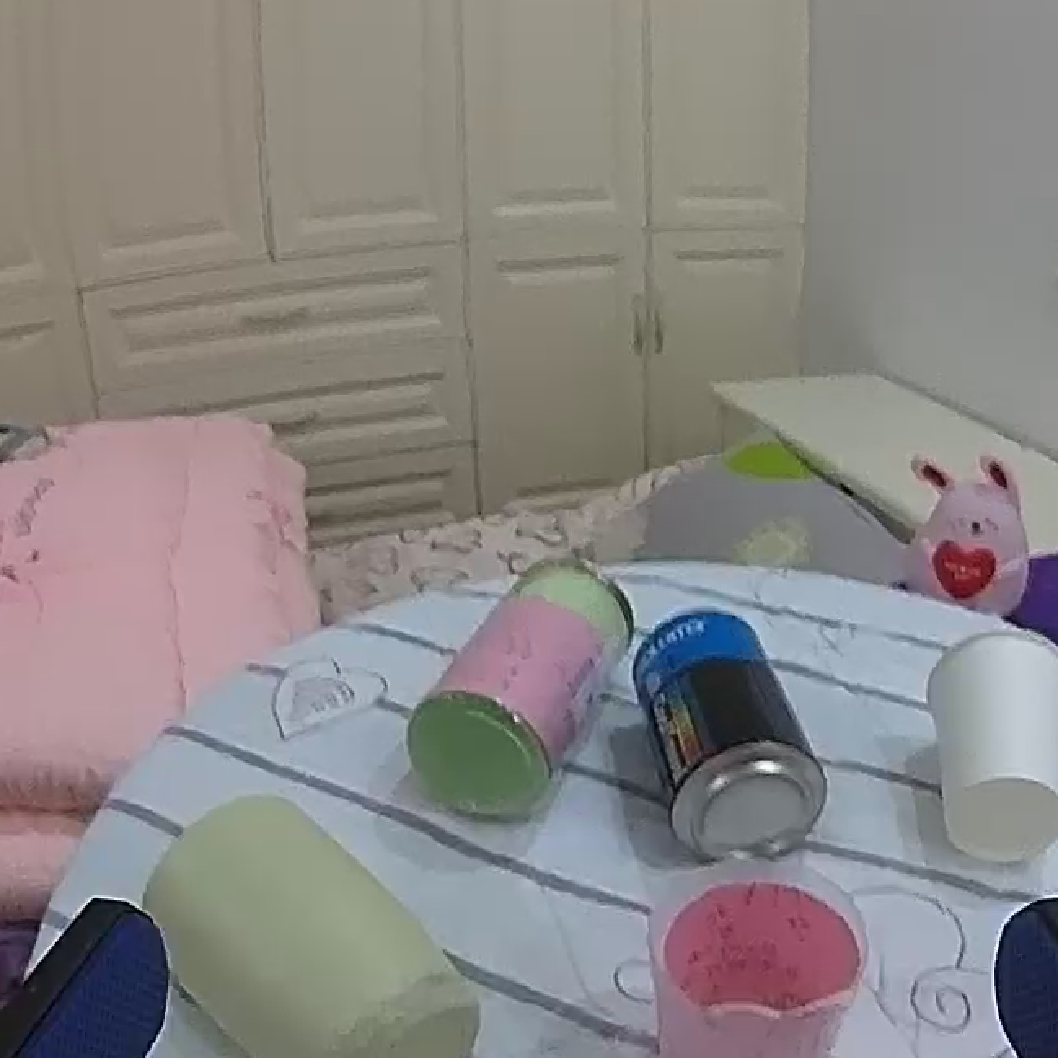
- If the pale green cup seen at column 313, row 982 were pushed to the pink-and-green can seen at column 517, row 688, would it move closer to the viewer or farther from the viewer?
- farther
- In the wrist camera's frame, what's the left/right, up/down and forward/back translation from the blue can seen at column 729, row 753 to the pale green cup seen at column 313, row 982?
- left: 13.8 centimetres / down: 5.7 centimetres / back: 10.4 centimetres
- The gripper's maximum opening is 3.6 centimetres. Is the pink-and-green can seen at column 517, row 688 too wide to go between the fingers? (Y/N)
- Y
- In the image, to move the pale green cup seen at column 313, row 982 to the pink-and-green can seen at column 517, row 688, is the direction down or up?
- up
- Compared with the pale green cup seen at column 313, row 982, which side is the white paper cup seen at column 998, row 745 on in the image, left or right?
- right
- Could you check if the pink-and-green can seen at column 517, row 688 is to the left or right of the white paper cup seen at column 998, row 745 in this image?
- left
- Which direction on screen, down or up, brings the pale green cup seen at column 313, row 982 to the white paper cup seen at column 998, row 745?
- up
